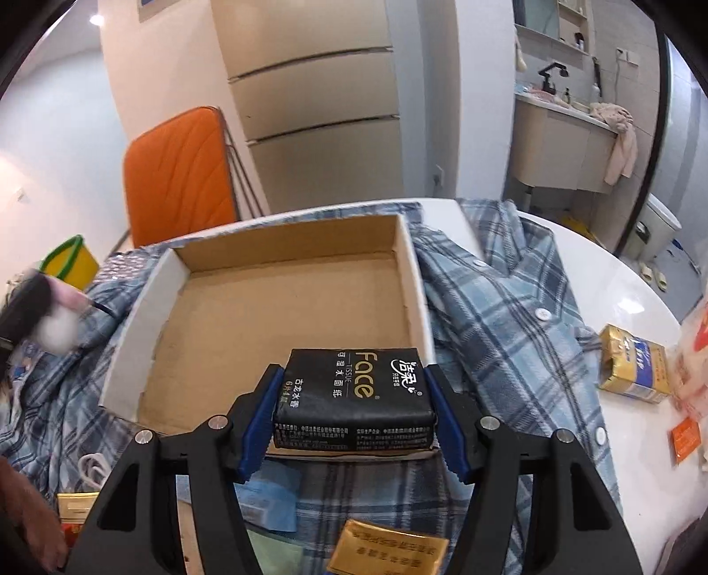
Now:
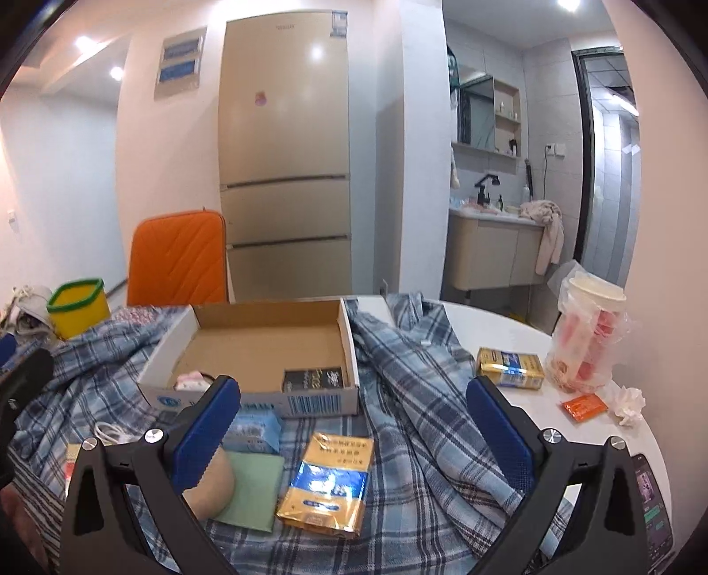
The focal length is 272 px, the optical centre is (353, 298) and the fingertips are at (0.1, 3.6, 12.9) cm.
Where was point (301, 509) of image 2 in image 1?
out of view
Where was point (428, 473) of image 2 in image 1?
out of view
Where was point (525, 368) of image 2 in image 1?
[656, 375]
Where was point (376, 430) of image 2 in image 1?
[454, 502]
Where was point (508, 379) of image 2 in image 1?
[636, 390]
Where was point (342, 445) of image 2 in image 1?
[394, 547]
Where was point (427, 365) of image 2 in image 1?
[548, 369]
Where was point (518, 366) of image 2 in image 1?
[650, 371]
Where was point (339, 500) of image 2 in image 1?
out of view
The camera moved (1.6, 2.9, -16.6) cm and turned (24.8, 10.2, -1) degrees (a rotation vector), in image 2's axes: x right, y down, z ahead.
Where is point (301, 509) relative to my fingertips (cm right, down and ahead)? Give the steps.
Match in image 1: out of view, so can't triangulate
Estimated depth ≈ 13.8 cm
Right of the camera ≈ -3.5 cm
Down from the camera ≈ 14.0 cm
From the fingertips = (right, down, depth) − fingertips = (-3.5, 14.0, 13.8) − (0.1, 3.6, 12.9) = (-3.6, 10.4, 0.9) cm
Is that point where the fingertips would close? no
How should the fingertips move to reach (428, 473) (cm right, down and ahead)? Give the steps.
Match in image 1: out of view, so can't triangulate
Estimated depth ≈ 17.7 cm
Right of the camera ≈ 5.9 cm
Down from the camera ≈ 13.9 cm
From the fingertips = (right, down, depth) − fingertips = (5.9, 13.9, 17.7) − (0.1, 3.6, 12.9) = (5.8, 10.3, 4.8) cm
Is that point where the fingertips would close? no
